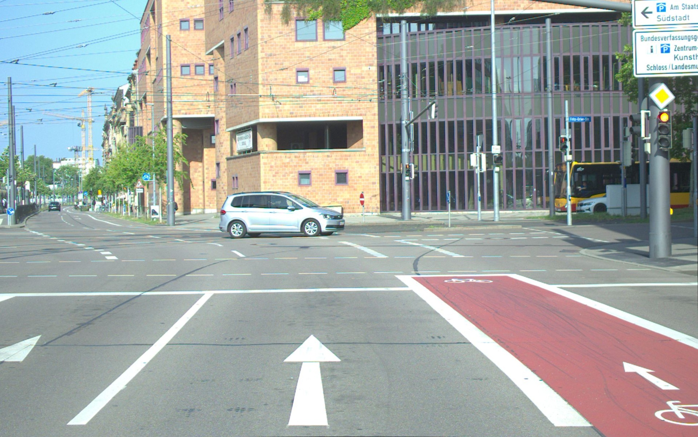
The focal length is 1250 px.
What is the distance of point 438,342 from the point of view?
40.7 ft

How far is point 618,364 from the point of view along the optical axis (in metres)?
10.9

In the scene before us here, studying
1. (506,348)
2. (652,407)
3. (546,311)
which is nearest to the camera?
(652,407)

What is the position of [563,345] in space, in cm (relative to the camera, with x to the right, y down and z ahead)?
(213, 127, 1221)

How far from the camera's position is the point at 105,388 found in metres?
9.67

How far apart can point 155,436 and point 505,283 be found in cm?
1301

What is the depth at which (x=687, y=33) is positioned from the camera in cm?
2688

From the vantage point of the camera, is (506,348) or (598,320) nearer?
(506,348)

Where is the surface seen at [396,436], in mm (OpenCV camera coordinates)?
(308, 1370, 7750)

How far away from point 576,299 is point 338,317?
3.79m

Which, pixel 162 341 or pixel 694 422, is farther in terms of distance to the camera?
pixel 162 341

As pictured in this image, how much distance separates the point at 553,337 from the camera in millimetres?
12900

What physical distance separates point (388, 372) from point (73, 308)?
6963 mm

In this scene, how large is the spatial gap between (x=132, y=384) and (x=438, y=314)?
6119 millimetres

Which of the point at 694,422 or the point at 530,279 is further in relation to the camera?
the point at 530,279

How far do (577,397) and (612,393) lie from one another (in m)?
0.31

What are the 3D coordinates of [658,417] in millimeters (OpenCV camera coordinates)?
(2096, 1353, 8360)

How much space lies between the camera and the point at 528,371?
413 inches

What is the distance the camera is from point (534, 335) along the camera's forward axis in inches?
510

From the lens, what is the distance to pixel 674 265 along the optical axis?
2476 cm

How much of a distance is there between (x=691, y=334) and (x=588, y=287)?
6175 mm

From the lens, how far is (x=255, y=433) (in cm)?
784

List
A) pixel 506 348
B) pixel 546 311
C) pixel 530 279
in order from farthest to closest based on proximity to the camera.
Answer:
pixel 530 279 > pixel 546 311 > pixel 506 348
